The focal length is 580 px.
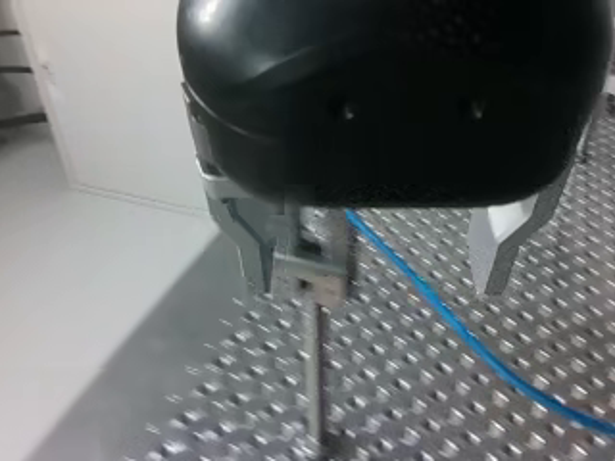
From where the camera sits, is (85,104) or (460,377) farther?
(85,104)

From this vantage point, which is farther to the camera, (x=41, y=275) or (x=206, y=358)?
(x=41, y=275)

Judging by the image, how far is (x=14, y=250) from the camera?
151.9 centimetres

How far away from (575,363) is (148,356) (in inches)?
9.77

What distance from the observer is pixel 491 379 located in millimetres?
322

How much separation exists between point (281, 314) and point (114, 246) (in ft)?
4.121

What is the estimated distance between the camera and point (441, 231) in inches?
17.15

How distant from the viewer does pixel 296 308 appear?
0.371 metres

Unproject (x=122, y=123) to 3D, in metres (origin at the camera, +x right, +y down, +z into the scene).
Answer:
(-0.476, -0.274, 1.534)

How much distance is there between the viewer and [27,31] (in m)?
1.472

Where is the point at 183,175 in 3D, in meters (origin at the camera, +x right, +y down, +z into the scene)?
(-0.326, -0.144, 1.556)

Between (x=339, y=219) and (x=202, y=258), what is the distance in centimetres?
22.9

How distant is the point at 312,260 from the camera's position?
21.4 centimetres

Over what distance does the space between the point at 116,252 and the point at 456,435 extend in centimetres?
133.9

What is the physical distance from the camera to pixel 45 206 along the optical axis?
66.00 inches

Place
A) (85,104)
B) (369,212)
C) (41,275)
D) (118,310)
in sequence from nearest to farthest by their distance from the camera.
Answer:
(369,212), (118,310), (41,275), (85,104)

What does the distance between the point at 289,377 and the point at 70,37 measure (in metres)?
1.351

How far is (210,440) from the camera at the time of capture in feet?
0.965

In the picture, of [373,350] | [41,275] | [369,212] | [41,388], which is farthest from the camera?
[41,275]

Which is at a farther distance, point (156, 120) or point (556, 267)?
point (156, 120)

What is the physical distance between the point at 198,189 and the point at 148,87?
0.932ft

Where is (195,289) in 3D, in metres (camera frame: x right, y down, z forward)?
(-0.074, 0.039, 0.388)

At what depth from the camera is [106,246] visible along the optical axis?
1.527 meters
